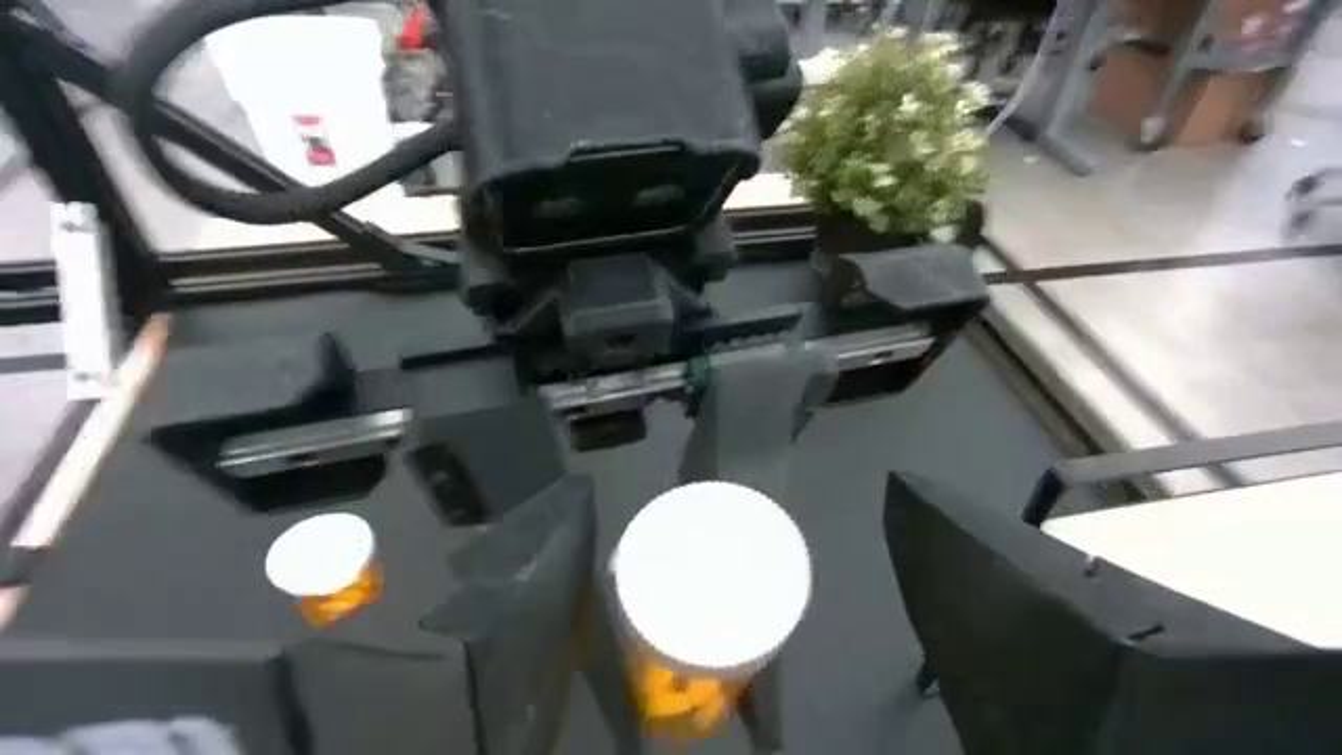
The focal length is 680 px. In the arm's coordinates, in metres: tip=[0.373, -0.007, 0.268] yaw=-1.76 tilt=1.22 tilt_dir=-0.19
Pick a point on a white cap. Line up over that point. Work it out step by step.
White cap: at (709, 563)
Where the gripper would land: below the image
Offset right in the image ≈ -0.006 m
Offset up in the image ≈ -0.016 m, after correcting for the viewing angle (in raw pixels, the point is above the landing spot)
Image right, in the arm's axes = (cos(yaw), sin(yaw)) = (cos(-1.76), sin(-1.76)) = (-0.188, -0.982)
Image up, in the arm's axes = (-sin(yaw), cos(yaw)) = (0.982, -0.188)
Move = offset right × image right + offset up × image up = -0.006 × (-0.188, -0.982) + (-0.016) × (0.982, -0.188) = (-0.015, 0.009) m
Target = tip + move = (0.373, -0.007) + (-0.015, 0.009) = (0.358, 0.002) m
Length of the move = √((-0.015)² + 0.009²) = 0.017 m
Already lined up (within 0.02 m)? 0.017 < 0.02, so yes
